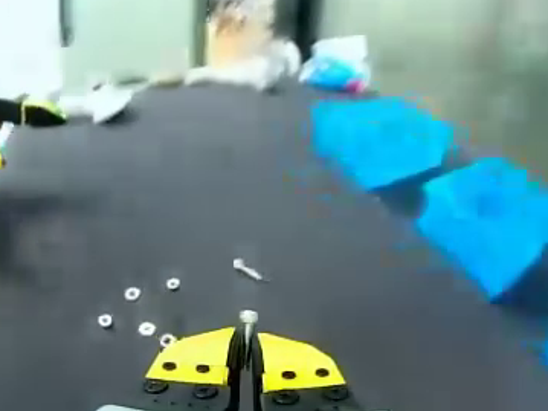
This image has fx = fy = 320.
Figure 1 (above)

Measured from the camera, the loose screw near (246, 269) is 24 centimeters away.
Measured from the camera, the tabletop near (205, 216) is 29 centimeters away.
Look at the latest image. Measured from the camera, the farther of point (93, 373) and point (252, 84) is point (252, 84).
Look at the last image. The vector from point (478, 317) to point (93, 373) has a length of 28 centimeters.
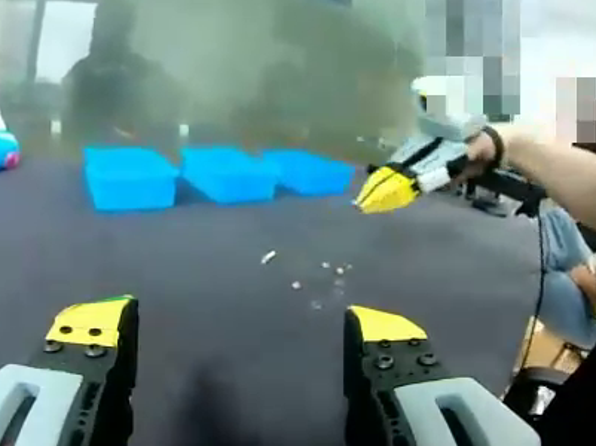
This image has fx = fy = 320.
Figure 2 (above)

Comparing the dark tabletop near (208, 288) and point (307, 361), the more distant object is the dark tabletop near (208, 288).
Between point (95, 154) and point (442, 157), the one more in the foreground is point (442, 157).
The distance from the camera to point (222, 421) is 15 centimeters.
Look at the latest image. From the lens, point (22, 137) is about 43 centimeters away.
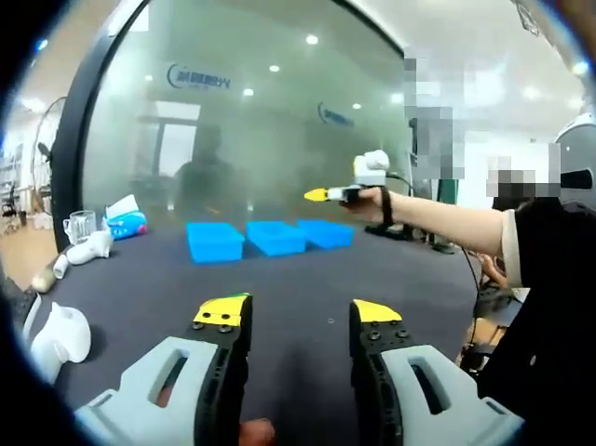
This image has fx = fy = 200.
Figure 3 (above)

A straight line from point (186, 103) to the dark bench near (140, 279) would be 55 centimeters long.
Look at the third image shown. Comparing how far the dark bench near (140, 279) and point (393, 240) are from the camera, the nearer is the dark bench near (140, 279).
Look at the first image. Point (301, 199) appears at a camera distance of 32 centimeters.
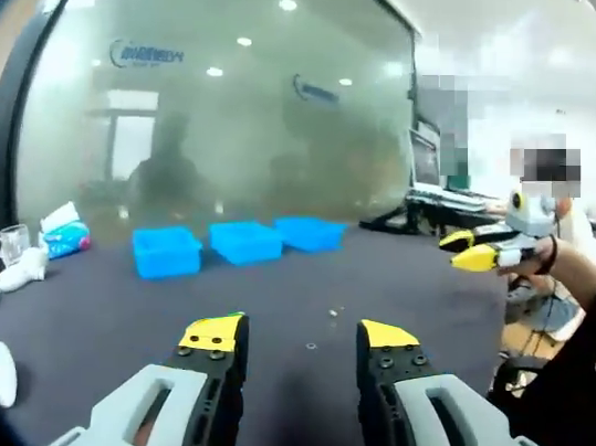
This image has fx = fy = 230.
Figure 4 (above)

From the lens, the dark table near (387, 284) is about 36 centimeters away.
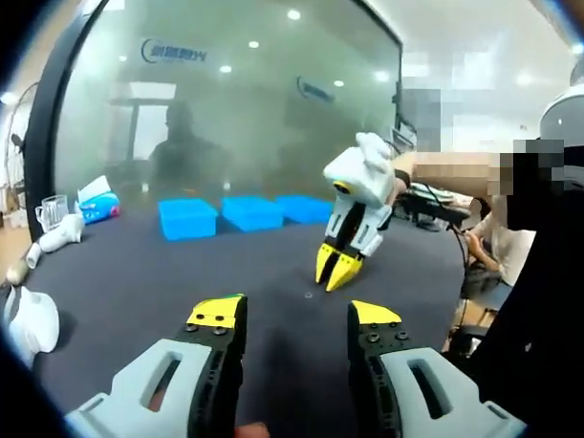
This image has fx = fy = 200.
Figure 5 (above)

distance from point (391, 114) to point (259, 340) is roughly 155 centimeters
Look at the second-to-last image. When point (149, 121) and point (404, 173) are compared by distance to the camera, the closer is point (149, 121).
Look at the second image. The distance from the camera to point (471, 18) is 89 centimeters.
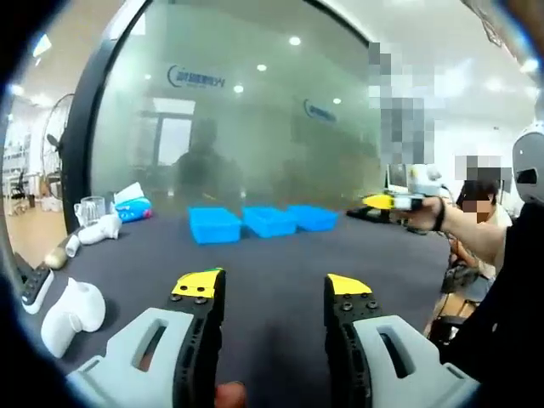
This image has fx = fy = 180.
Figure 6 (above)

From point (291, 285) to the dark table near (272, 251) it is 14 centimeters.
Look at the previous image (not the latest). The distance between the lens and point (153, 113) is 45 centimeters.
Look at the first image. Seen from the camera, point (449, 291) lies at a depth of 24 centimeters.
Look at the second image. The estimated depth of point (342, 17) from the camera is 81 centimeters.
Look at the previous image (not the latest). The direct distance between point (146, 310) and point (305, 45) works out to 104 centimeters.
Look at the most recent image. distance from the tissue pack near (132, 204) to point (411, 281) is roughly 76 centimeters
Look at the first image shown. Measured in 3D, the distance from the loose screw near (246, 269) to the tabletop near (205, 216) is 7 centimeters.
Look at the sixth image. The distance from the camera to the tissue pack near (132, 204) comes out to 42 centimeters.
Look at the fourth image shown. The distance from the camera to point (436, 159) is 99 centimeters.
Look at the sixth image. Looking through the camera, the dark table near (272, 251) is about 40 centimeters away.
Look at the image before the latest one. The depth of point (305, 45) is 67 centimeters.
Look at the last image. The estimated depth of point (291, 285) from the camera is 27 centimeters.
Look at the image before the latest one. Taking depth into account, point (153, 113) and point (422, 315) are 78 centimeters apart.
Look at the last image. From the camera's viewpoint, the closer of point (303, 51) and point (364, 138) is point (303, 51).
